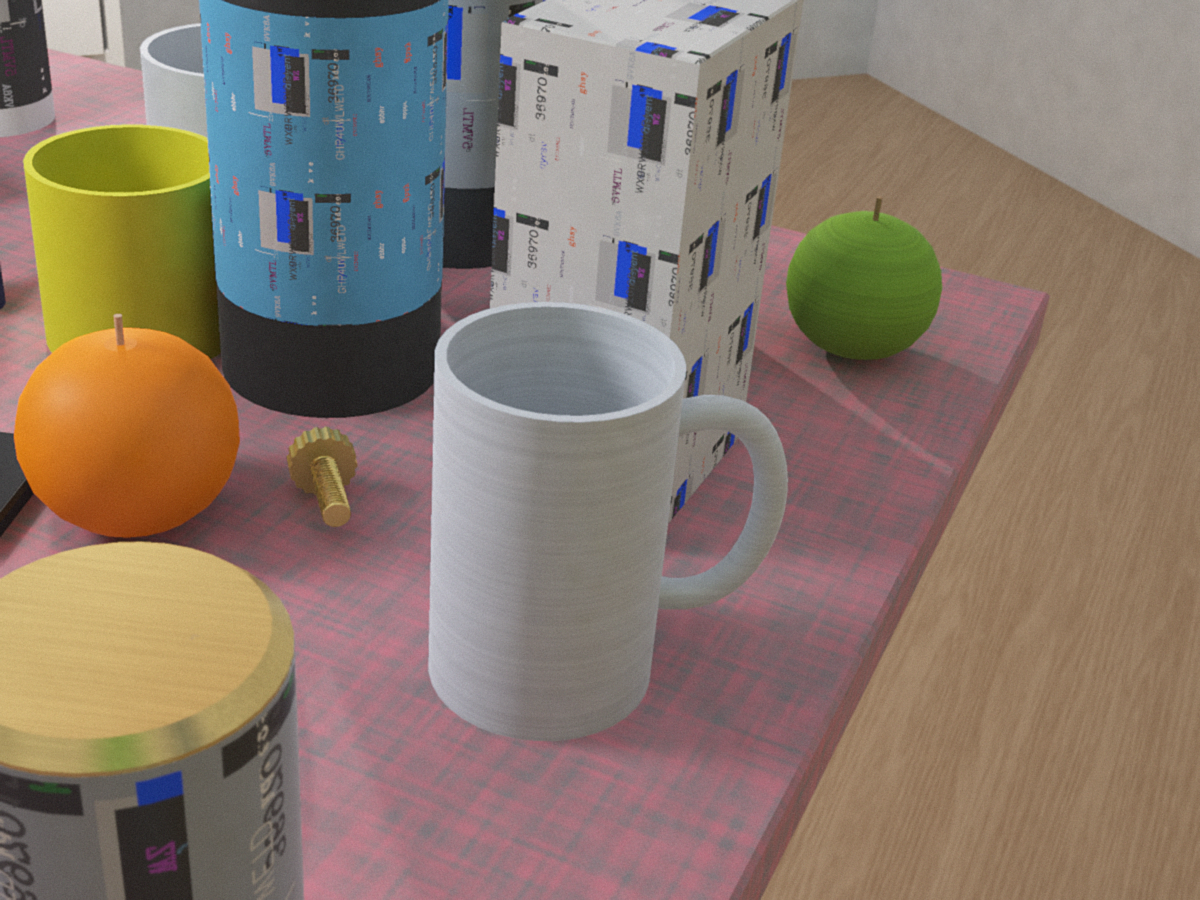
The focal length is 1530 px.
The box at [647, 175] and point [358, 231]: which of them is farther from the lens?
point [358, 231]
What's nearer the camera in this picture, the bolt at [324, 470] or point [550, 526]?
point [550, 526]
distance from camera to the mug at [124, 234]? I need it in millimetres. Number only.
577
Point [615, 64] is how far from the camera? I need it in millimetres. Number only.
453
